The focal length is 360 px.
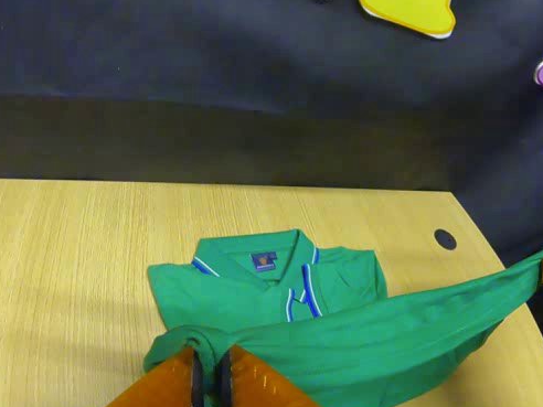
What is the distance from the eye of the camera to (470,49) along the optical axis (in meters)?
0.403

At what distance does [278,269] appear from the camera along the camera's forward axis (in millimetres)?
462

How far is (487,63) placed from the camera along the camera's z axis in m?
0.415

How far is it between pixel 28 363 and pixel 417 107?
628 mm

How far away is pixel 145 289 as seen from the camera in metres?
0.390

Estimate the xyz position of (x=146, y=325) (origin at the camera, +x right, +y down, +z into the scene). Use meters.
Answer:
(-0.135, 0.156, 0.353)

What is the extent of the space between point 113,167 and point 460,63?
538 millimetres

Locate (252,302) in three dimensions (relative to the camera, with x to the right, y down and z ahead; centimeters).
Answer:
(-2.1, 13.6, 41.0)

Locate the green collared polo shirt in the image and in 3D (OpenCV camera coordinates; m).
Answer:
[286,297], at (0.021, 0.133, 0.429)

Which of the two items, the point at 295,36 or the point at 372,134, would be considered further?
the point at 372,134

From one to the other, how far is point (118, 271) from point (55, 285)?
82 mm

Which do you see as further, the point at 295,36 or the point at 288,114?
the point at 288,114

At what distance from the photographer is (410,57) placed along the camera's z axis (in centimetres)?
42.6

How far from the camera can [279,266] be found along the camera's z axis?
0.468 m

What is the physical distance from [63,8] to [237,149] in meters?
0.319

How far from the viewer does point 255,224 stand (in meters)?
0.524

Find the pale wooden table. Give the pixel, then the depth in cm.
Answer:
(8, 297), 31.4 cm

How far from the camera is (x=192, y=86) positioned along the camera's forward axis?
1.299 feet

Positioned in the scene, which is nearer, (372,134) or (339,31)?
(339,31)
